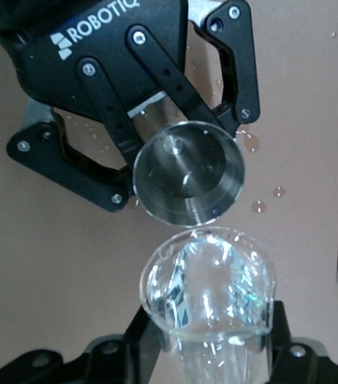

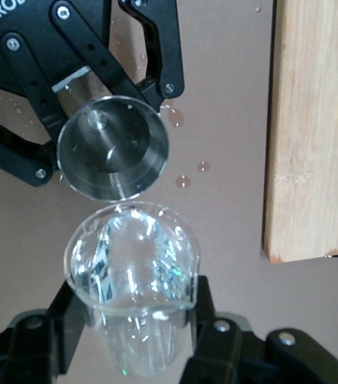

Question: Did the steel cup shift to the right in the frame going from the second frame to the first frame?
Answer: yes

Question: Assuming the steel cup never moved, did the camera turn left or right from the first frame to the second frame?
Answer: right

